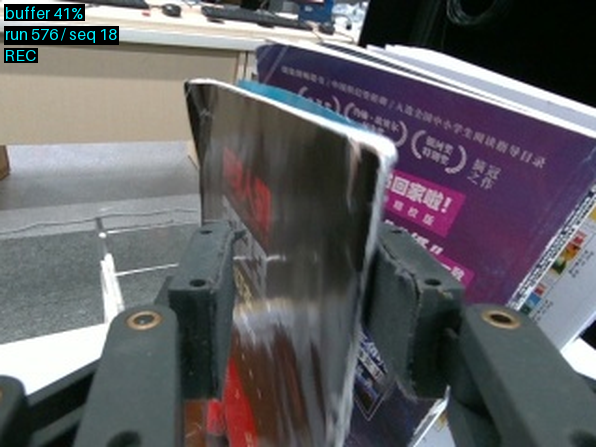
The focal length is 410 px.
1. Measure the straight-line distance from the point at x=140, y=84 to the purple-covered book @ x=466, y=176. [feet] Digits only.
4.5
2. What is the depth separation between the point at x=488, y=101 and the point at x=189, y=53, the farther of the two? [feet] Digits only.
3.8
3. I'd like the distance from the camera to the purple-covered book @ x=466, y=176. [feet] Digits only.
0.6
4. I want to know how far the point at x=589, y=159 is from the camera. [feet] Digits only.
0.5
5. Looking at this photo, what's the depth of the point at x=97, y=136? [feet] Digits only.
4.5
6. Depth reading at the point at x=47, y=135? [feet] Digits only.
4.2
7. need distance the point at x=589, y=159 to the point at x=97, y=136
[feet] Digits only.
4.9
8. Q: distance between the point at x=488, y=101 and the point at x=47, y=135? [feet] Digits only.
4.8
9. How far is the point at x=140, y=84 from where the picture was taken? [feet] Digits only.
4.4
